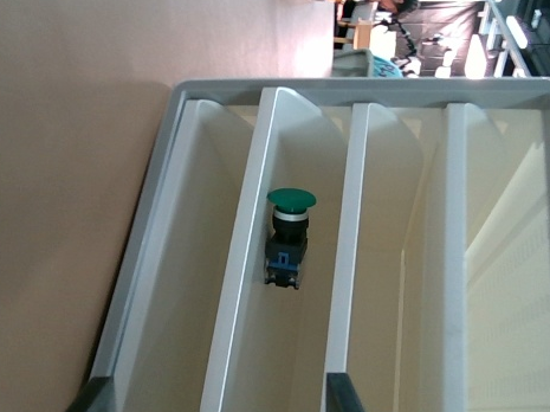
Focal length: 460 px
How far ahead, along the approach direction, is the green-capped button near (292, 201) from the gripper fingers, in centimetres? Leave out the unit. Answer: 21
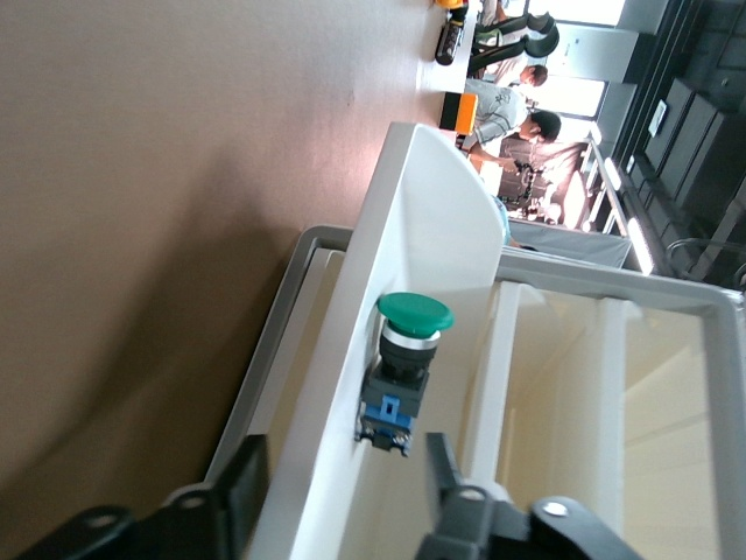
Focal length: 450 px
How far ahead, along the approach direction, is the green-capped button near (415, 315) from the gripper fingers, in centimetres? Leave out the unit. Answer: 4
